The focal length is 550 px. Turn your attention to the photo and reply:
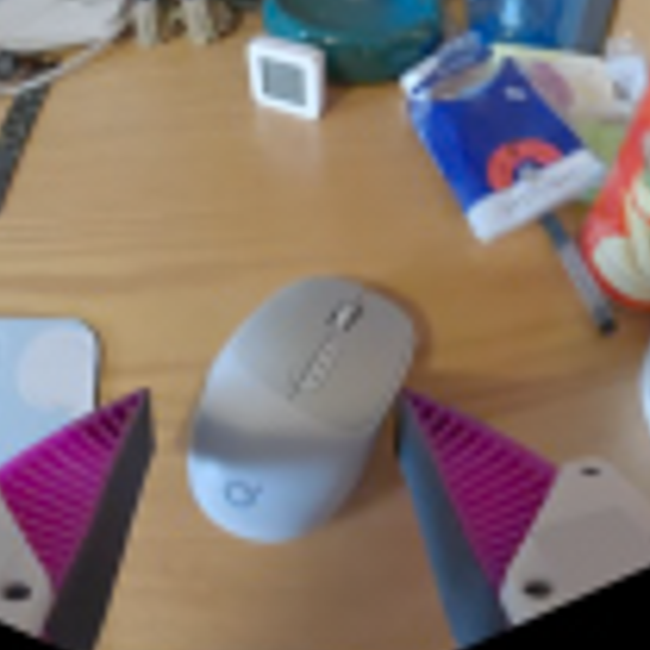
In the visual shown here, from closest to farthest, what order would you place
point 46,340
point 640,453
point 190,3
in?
point 640,453, point 46,340, point 190,3

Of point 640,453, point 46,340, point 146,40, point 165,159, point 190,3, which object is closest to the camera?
point 640,453

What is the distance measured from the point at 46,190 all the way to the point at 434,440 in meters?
0.254

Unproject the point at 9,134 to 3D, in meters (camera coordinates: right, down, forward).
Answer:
(-0.207, -0.116, 0.299)

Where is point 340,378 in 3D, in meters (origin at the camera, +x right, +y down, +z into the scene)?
(0.005, 0.018, 0.182)

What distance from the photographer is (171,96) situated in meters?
0.313

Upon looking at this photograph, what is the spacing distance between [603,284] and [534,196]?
0.178ft

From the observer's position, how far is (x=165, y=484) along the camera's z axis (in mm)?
204

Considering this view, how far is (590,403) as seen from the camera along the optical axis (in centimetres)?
21.7

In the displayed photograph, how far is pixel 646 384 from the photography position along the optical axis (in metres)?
0.210

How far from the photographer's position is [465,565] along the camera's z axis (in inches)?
3.76

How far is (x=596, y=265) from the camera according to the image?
9.18 inches

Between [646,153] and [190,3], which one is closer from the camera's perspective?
[646,153]

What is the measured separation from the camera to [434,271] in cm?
25.0

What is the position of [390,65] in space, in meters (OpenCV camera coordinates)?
(0.043, -0.153, 0.302)

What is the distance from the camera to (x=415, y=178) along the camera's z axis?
0.912ft

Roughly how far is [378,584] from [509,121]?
0.226 metres

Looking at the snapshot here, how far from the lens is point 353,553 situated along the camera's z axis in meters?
0.193

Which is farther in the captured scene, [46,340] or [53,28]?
[53,28]

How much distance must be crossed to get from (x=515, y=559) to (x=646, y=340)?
188 mm

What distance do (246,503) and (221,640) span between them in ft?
0.201

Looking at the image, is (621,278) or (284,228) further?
(284,228)

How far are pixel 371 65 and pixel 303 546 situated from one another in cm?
26.2
